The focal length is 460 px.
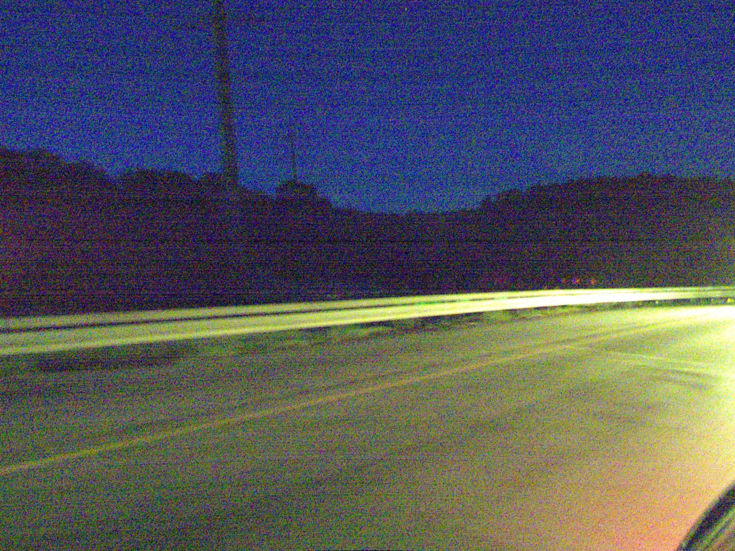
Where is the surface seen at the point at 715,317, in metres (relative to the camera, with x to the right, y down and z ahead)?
(11.80, 1.36, 15.50)

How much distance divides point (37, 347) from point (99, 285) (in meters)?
41.4

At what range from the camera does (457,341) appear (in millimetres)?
10057

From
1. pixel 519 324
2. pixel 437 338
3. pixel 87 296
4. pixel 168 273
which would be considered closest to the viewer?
pixel 437 338

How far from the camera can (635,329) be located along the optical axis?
39.3 ft

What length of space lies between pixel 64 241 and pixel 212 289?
42.0 m

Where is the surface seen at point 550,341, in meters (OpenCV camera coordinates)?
(4.01, 1.39, 9.99)

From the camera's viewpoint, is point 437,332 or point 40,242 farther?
point 40,242

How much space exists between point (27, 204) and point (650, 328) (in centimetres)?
8909

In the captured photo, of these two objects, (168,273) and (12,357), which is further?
(168,273)

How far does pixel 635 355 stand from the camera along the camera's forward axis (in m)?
8.45

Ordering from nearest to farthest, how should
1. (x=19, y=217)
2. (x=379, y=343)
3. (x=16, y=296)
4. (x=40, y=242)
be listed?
(x=379, y=343), (x=16, y=296), (x=19, y=217), (x=40, y=242)

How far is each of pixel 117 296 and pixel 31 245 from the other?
45400 millimetres

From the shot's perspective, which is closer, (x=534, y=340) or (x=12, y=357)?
(x=12, y=357)

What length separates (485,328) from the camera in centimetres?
1233

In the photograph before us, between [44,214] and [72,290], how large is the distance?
149ft

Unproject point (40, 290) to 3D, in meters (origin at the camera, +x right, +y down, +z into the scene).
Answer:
(-28.15, 1.27, 39.26)

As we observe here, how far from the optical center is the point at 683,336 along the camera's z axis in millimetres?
10792

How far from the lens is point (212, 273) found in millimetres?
54464

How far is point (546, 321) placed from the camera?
46.9 ft

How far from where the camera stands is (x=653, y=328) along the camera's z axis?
12.5 m

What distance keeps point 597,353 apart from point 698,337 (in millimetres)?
3963

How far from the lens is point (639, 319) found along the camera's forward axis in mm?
14501
